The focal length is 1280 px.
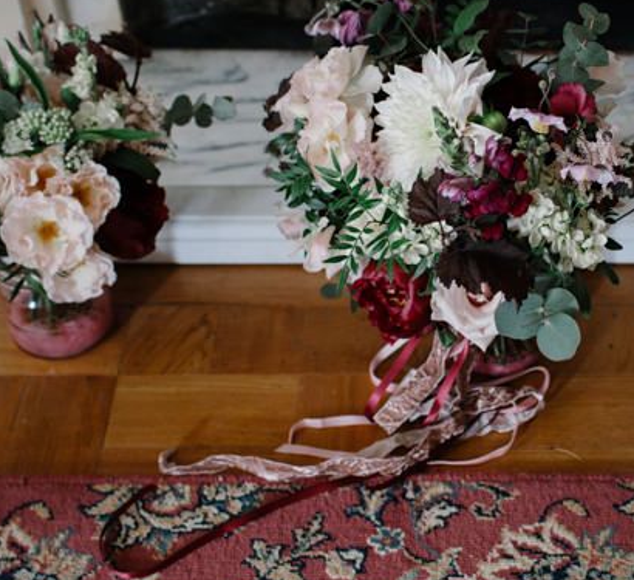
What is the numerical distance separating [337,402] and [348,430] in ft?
0.16

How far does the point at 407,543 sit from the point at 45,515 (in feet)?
1.45

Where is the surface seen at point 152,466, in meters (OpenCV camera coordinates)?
(-0.21, 0.22, 1.63)

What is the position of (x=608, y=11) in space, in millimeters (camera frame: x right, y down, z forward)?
(478, -456, 2076)

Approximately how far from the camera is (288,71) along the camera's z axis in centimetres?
209

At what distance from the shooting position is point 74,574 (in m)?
1.53

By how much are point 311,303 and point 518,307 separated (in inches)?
17.1

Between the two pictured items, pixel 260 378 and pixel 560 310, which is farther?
pixel 260 378

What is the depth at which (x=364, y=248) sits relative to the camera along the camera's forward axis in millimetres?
1421

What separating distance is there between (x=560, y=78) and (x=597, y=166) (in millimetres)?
126

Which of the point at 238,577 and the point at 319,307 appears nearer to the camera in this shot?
the point at 238,577

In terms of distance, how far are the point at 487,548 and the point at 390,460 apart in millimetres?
156

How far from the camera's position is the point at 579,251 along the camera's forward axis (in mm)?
1363

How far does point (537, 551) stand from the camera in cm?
151

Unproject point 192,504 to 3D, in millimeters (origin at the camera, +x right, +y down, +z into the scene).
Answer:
(-152, 262, 1587)

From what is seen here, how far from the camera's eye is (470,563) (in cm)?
151

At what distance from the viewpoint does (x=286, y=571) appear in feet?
4.99

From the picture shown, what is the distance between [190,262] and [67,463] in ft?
1.21

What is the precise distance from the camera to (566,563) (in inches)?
59.0

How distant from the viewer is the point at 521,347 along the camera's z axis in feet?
5.38
